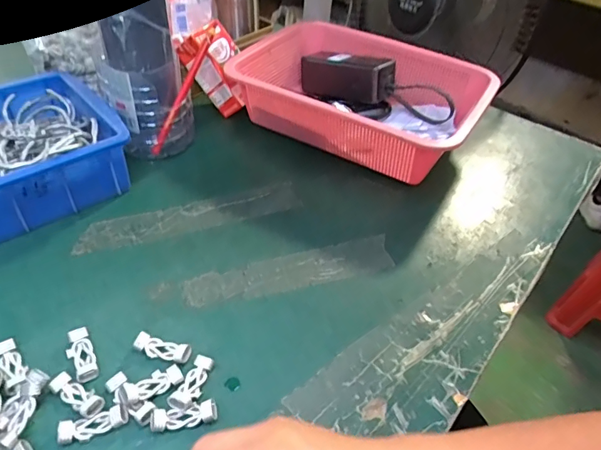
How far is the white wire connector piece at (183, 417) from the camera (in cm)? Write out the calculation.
Opposite edges: (149, 422), (217, 410)
Real size ~ 4.9 cm
Apparent size = sqrt((217 - 149)**2 + (422 - 410)**2) = 69 px
Focal length ~ 460 px
Depth = focal length * real size / apparent size = 460 * 4.9 / 69 = 32.7 cm
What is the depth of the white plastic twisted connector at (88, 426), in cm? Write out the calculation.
Opposite edges: (57, 436), (128, 415)
Real size ~ 5.2 cm
Apparent size = sqrt((128 - 57)**2 + (436 - 415)**2) = 74 px
Depth = focal length * real size / apparent size = 460 * 5.2 / 74 = 32.3 cm
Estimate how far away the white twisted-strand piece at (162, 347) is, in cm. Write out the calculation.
Opposite edges: (134, 341), (189, 357)
Real size ~ 4.6 cm
Apparent size = sqrt((189 - 134)**2 + (357 - 341)**2) = 57 px
Depth = focal length * real size / apparent size = 460 * 4.6 / 57 = 37.1 cm
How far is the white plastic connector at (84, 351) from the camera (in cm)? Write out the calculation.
Opposite edges: (72, 329), (90, 381)
Real size ~ 4.2 cm
Apparent size = sqrt((90 - 72)**2 + (381 - 329)**2) = 55 px
Depth = focal length * real size / apparent size = 460 * 4.2 / 55 = 35.1 cm
